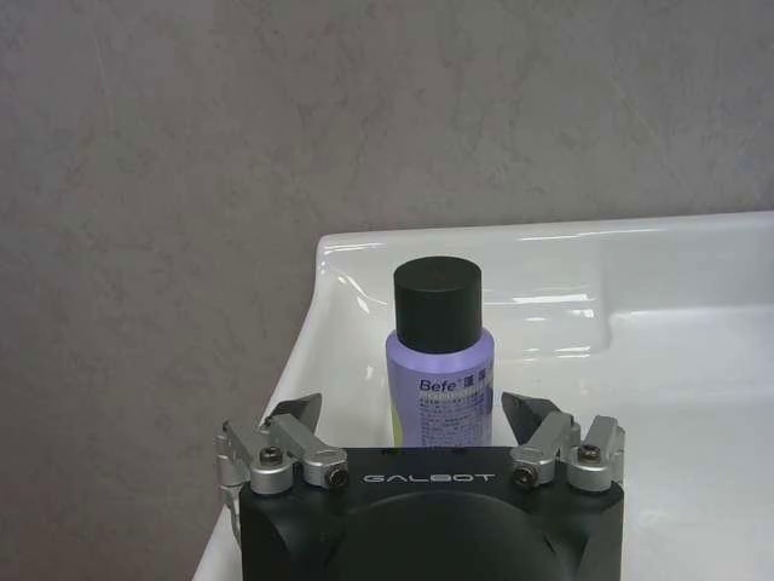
the black cap grip opening = 3.1 centimetres
the black cap depth from viewpoint = 16.9 centimetres
range to the purple bottle = 17.5 centimetres
estimated 3D distance, the purple bottle at <439, 345> to the black cap at <437, 287> = 2.2 centimetres
